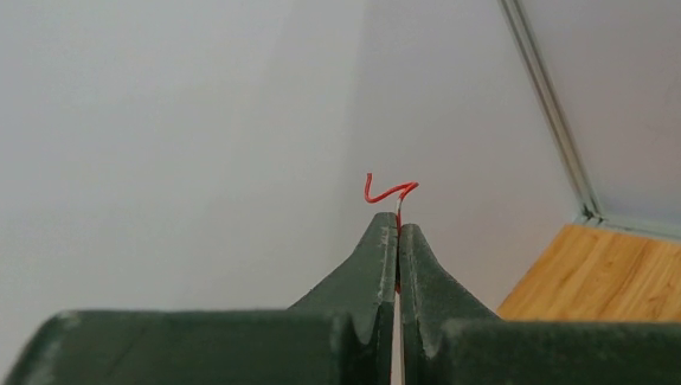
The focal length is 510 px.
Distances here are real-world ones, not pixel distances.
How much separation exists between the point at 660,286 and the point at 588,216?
29.5cm

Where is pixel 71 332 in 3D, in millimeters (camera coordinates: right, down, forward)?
(-18, 9, 37)

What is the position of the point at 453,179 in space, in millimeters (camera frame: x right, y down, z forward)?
(207, -24, 921)

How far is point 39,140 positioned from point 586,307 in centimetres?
87.4

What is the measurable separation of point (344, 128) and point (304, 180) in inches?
4.02

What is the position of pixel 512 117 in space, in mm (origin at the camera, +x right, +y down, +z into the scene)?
(342, -148, 980)

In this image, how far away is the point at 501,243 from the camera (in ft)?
3.291

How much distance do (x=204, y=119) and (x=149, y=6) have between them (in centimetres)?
15.0

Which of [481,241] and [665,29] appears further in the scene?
[481,241]

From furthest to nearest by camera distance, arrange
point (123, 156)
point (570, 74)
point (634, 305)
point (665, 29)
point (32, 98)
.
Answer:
point (570, 74)
point (634, 305)
point (665, 29)
point (123, 156)
point (32, 98)

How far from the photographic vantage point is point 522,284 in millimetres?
1022

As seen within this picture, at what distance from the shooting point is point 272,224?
29.80 inches

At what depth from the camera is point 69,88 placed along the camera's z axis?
61.3cm

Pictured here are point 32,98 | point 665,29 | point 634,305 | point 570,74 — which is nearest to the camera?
point 32,98

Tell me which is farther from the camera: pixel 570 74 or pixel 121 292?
pixel 570 74

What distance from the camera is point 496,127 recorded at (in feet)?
3.149

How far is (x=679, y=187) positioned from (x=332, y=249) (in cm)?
66.9

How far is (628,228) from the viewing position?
40.33 inches

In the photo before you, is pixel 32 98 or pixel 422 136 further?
pixel 422 136

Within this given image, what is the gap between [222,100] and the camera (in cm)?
69.9

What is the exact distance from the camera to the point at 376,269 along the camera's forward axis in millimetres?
103

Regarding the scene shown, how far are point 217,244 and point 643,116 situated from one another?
759 millimetres

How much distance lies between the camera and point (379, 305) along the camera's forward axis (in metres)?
0.085
